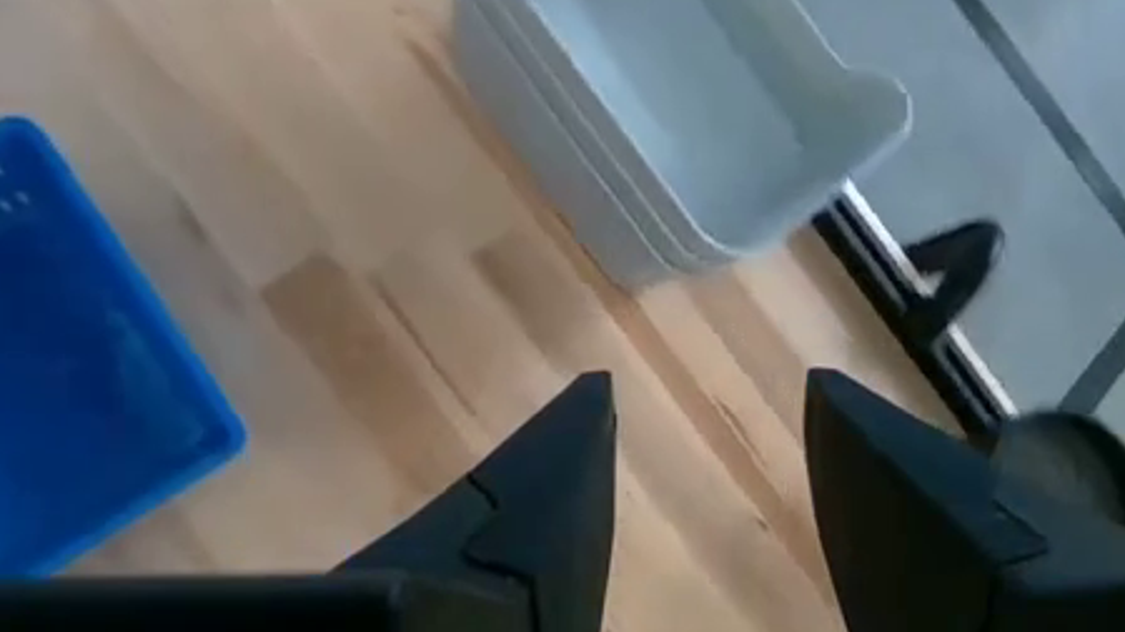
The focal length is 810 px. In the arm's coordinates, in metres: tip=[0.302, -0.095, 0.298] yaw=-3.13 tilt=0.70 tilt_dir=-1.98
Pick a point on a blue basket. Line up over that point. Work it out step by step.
Blue basket: pixel (28, 412)
Going straight down, the gripper lands at: (455, 464)
Error right in the image: about -0.179 m
Error up in the image: about 0.019 m
Image right, in the arm's axes = (cos(yaw), sin(yaw)) = (cos(-3.13), sin(-3.13)) = (-1.000, -0.012)
Image up, in the arm's axes = (-sin(yaw), cos(yaw)) = (0.012, -1.000)
Move = error right * image right + error up * image up = -0.179 * (-1.000, -0.012) + 0.019 * (0.012, -1.000) = (0.179, -0.017) m
Goal = tip + move = (0.302, -0.095) + (0.179, -0.017) = (0.481, -0.112) m
Length of the move = sqrt(0.179^2 + (-0.017)^2) = 0.180 m
Already lined up (within 0.02 m)? 0.180 >= 0.02, so no
